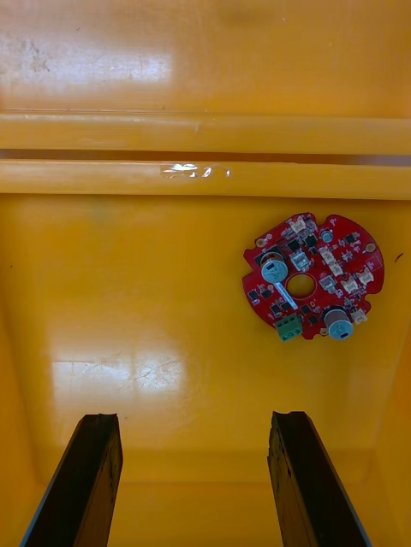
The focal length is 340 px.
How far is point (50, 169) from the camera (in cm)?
14.8
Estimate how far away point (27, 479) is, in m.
0.290
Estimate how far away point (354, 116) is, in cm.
20.0
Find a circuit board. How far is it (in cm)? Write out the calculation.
Location: (342, 262)
Endpoints: (244, 277), (383, 275)
Size in the image = √((383 − 244)² + (277 − 275)²) = 139 px
Real size ≈ 9.0 cm
Depth = focal length × real size / size in the image = 340 × 9.0 / 139 = 22.0 cm
